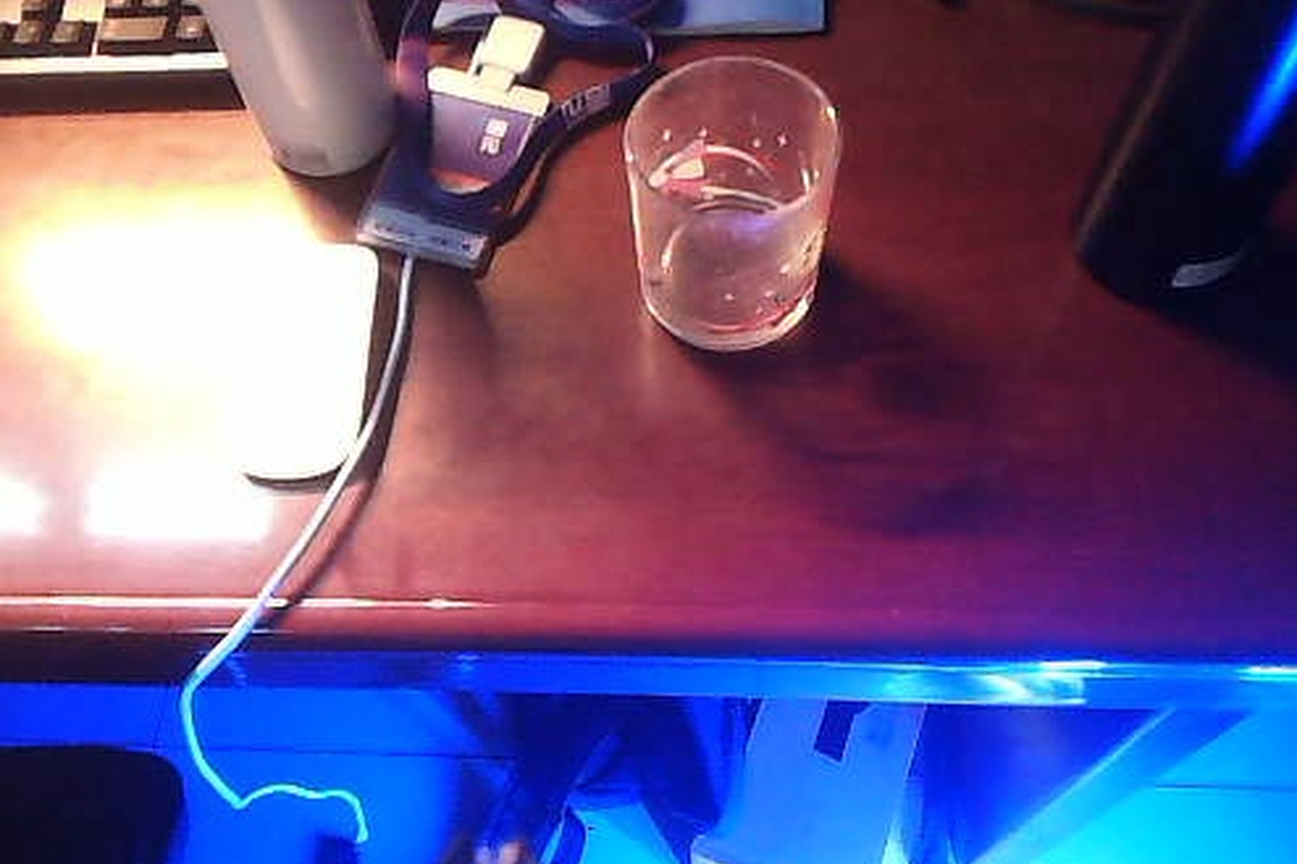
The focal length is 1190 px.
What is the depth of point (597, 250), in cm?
52.4
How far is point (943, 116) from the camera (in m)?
0.551
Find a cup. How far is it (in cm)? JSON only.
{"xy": [731, 143], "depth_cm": 47.2}
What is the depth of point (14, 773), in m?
0.701
